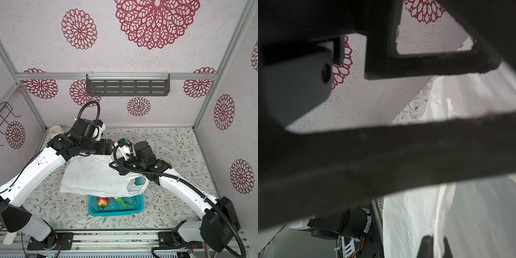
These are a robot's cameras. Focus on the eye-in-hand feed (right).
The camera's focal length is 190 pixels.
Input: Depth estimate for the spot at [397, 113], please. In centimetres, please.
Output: 79.0 centimetres
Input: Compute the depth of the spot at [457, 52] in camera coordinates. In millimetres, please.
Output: 112 millimetres
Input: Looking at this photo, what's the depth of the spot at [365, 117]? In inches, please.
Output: 31.0 inches
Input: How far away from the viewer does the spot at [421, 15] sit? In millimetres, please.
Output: 607 millimetres
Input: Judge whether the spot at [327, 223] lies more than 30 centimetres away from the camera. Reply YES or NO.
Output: YES
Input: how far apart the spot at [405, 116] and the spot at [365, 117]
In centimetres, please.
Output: 17.7 centimetres
